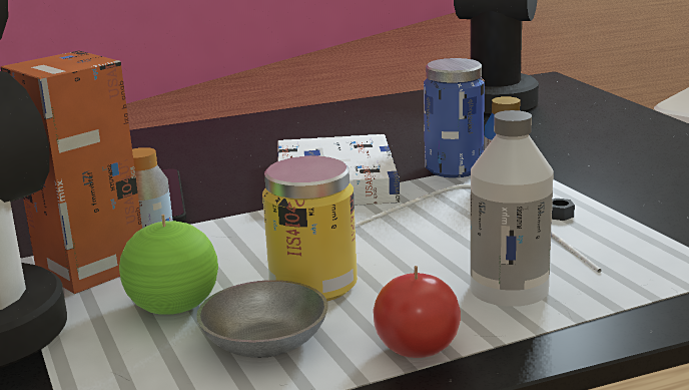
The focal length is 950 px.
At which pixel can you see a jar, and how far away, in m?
(453,116), 1.050 m

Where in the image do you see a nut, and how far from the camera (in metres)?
(562, 209), 0.949 metres

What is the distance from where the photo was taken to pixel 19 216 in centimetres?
103.3

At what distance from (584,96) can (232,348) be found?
841 millimetres

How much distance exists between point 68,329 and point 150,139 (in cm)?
52.0

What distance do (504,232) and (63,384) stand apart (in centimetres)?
35.9

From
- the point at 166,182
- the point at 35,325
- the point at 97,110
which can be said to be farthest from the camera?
the point at 166,182

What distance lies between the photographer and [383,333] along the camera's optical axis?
0.703 meters

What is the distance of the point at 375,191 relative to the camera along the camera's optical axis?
1.012 metres

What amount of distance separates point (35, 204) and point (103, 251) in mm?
73

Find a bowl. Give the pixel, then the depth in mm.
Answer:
[262, 317], 779 mm

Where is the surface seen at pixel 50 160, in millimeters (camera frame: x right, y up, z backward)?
(-247, 29, -804)

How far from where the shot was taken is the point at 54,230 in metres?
0.838

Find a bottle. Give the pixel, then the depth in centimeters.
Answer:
[511,217], 76.1 centimeters

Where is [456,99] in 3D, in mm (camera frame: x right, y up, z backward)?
(123, 104, -1043)

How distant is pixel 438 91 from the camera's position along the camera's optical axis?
1047 millimetres

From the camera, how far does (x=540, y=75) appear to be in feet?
4.937

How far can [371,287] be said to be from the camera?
2.736ft

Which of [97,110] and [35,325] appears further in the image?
[97,110]

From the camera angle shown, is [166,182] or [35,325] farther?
[166,182]

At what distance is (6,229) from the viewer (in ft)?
2.437
